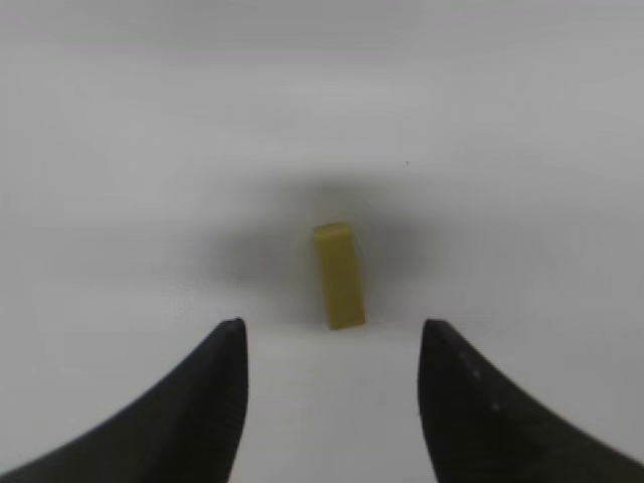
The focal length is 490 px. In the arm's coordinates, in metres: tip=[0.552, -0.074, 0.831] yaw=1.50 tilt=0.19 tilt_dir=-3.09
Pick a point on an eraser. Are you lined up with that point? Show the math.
Eraser: at (339, 275)
Spot straight below the gripper: (333, 307)
Gap right in the image ≈ 0.001 m
Gap up in the image ≈ 0.011 m
Image right, in the arm's axes = (cos(yaw), sin(yaw)) = (cos(1.50), sin(1.50)) = (0.071, 0.997)
Image up, in the arm's axes = (-sin(yaw), cos(yaw)) = (-0.997, 0.071)
Move = gap right × image right + gap up × image up = 0.001 × (0.071, 0.997) + 0.011 × (-0.997, 0.071) = (-0.011, 0.002) m
Goal = tip + move = (0.552, -0.074) + (-0.011, 0.002) = (0.541, -0.072) m
Distance to move = √((-0.011)² + 0.002²) = 0.011 m
Lined up (within 0.02 m)? 0.011 < 0.02, so yes
